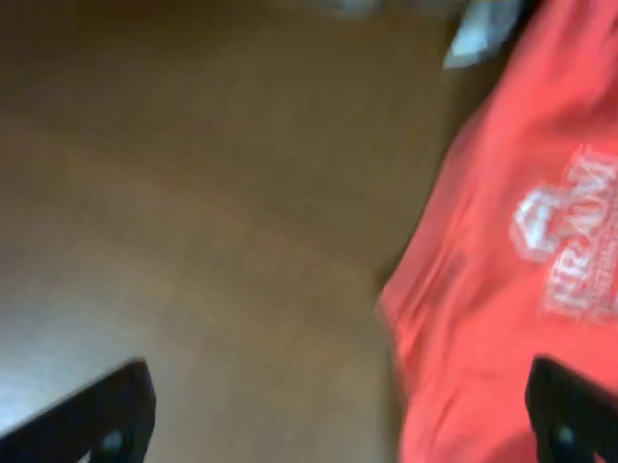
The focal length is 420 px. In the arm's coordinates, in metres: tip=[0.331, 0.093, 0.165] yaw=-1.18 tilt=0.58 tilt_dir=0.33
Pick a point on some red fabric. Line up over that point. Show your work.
Red fabric: at (578, 261)
Where the gripper would land: (330, 317)
Offset right in the image ≈ 0.159 m
Offset up in the image ≈ 0.036 m
Image right, in the arm's axes = (cos(yaw), sin(yaw)) = (cos(-1.18), sin(-1.18)) = (0.381, -0.925)
Image up, in the arm's axes = (-sin(yaw), cos(yaw)) = (0.925, 0.381)
Move = offset right · image right + offset up · image up = 0.159 · (0.381, -0.925) + 0.036 · (0.925, 0.381) = (0.094, -0.133) m
Target = tip + move = (0.331, 0.093) + (0.094, -0.133) = (0.425, -0.040) m
Length of the move = √(0.094² + (-0.133)²) = 0.163 m
Lined up to begin with (within 0.02 m)? 0.163 ≥ 0.02, so no
